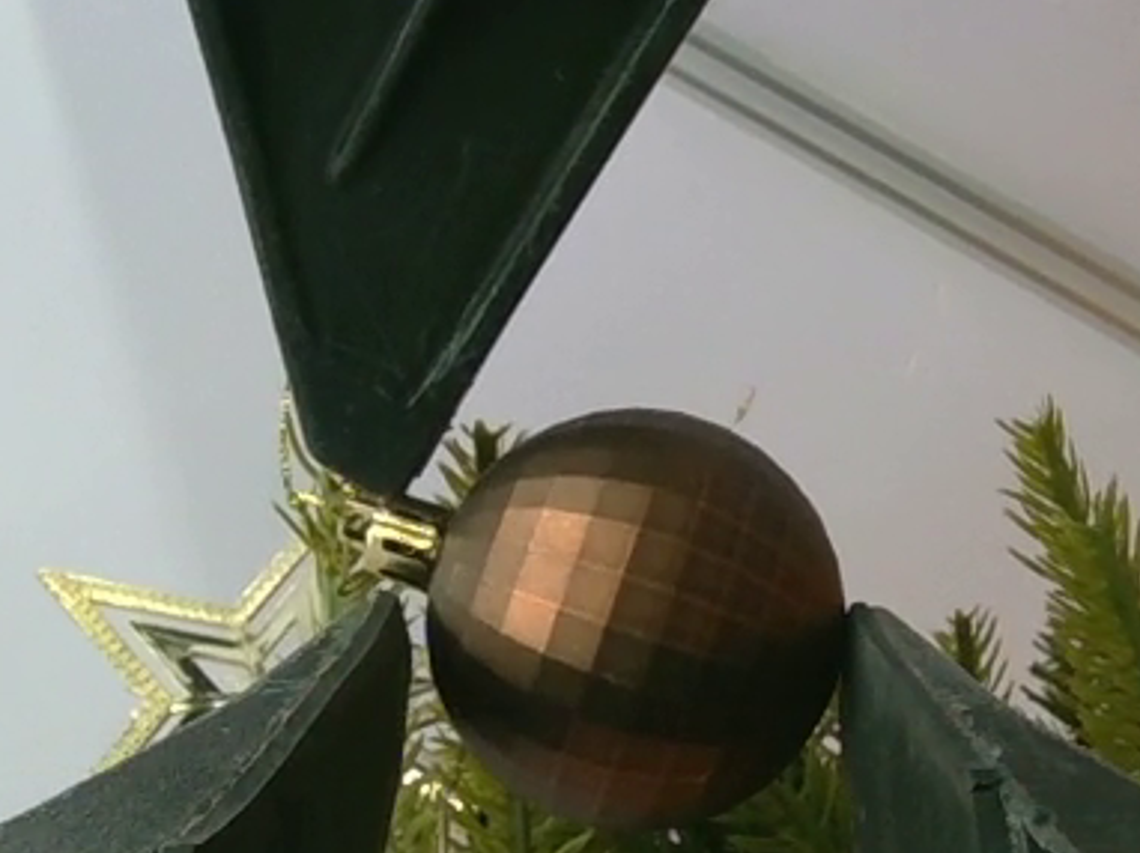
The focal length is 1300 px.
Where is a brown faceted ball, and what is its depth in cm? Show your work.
Pixel: (634, 592)
Opposite edges: (635, 410), (635, 827)
Apparent size = 827 − 410 = 417 px
Real size ≈ 4.5 cm
Distance = focal length × real size ÷ apparent size = 1300 × 4.5 ÷ 417 = 14.0 cm
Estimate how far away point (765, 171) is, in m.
0.76
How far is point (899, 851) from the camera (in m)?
0.12
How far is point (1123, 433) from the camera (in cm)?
76.9
